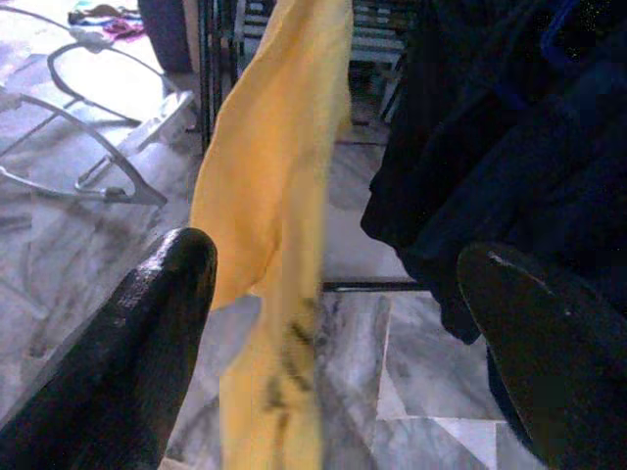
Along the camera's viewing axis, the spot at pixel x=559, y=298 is 70 mm out.
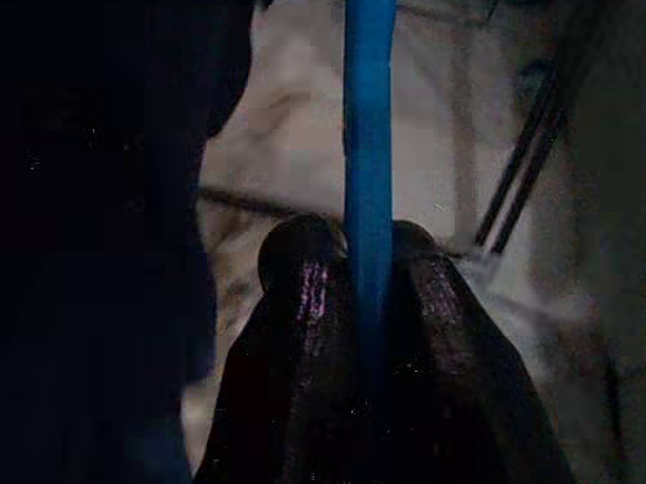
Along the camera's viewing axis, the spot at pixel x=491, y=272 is 830 mm out.
